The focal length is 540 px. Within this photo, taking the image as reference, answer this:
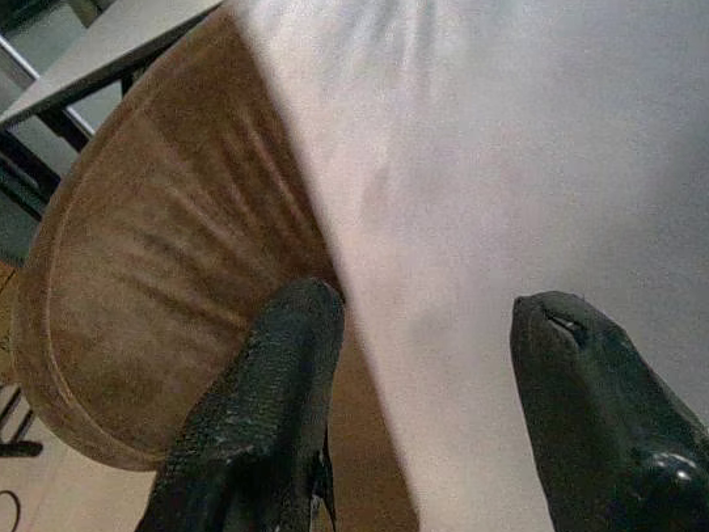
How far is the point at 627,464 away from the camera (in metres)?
0.059

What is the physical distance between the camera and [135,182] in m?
0.625

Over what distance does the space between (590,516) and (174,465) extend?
1.99 inches

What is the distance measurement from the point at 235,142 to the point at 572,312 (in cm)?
58.3

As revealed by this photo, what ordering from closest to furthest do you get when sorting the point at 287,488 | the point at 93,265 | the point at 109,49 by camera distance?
the point at 287,488 → the point at 93,265 → the point at 109,49

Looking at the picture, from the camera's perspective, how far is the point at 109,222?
61.5 centimetres

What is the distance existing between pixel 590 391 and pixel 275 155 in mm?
577

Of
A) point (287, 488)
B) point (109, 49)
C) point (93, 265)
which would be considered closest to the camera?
point (287, 488)

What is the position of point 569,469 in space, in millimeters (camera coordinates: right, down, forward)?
(29, 28, 72)

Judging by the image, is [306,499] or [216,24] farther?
[216,24]

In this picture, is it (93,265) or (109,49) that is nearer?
(93,265)

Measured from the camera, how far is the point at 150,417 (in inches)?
24.31

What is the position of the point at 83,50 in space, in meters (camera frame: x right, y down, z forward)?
(-0.472, -0.376, 0.951)

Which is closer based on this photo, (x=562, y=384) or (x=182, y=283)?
(x=562, y=384)

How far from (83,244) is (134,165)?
105 mm

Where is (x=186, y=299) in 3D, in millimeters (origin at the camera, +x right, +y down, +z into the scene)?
(-197, 40, 642)

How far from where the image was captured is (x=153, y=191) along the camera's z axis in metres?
0.627

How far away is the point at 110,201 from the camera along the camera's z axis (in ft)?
2.029

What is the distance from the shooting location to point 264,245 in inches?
25.89

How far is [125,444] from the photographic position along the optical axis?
610 millimetres

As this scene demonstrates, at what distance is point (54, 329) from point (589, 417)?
625 mm

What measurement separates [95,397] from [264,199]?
284 mm

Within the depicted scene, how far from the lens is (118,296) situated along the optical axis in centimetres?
60.7
